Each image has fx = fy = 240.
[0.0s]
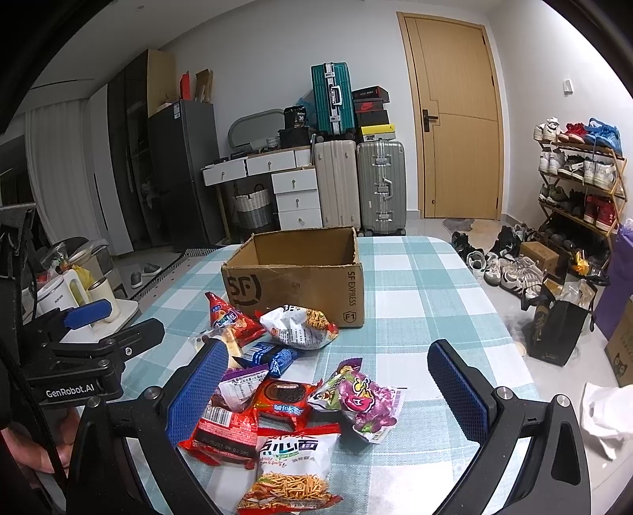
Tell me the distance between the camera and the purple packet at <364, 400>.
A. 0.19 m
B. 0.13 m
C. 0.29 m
A.

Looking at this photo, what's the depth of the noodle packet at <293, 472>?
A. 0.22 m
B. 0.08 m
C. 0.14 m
C.

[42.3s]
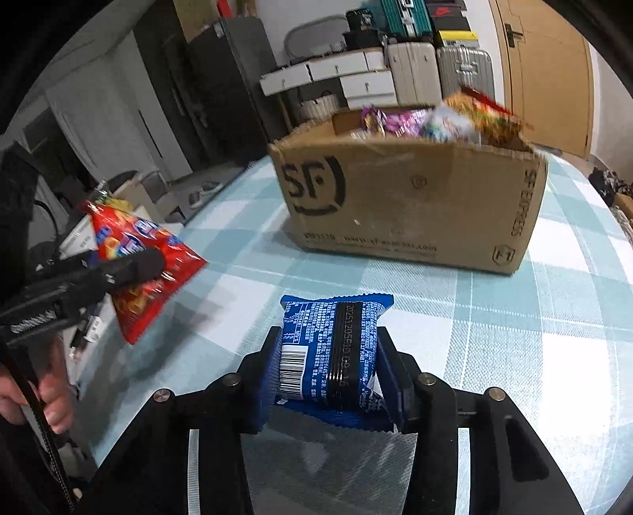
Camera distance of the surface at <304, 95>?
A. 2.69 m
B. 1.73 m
B.

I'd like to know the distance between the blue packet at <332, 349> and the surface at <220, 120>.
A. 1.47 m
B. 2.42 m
B.

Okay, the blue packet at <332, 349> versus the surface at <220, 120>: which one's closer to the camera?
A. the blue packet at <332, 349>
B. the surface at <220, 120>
A.

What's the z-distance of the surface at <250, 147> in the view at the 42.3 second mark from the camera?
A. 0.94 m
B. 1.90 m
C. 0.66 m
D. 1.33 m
B.

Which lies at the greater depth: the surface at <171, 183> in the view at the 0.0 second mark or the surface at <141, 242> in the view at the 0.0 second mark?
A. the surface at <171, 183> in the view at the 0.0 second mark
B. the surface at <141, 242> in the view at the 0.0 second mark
B.

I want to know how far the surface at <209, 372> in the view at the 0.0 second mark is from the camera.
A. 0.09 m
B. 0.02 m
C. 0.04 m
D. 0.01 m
A.

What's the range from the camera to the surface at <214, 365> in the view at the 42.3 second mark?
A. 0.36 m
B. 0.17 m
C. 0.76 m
B.

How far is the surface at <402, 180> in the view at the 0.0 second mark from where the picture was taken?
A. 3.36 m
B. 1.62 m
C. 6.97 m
B.

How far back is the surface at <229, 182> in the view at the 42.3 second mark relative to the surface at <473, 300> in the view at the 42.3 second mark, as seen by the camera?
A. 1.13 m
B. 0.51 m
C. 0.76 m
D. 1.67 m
D.

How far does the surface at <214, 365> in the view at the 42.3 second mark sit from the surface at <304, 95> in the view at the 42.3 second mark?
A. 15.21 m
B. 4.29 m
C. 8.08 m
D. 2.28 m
D.

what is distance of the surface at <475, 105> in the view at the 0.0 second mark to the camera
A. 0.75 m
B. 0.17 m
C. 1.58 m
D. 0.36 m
C.

